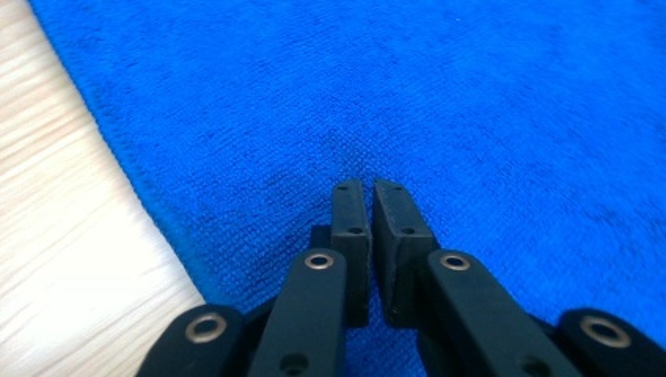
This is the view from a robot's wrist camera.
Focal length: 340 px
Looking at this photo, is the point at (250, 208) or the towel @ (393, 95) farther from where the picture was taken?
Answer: the towel @ (393, 95)
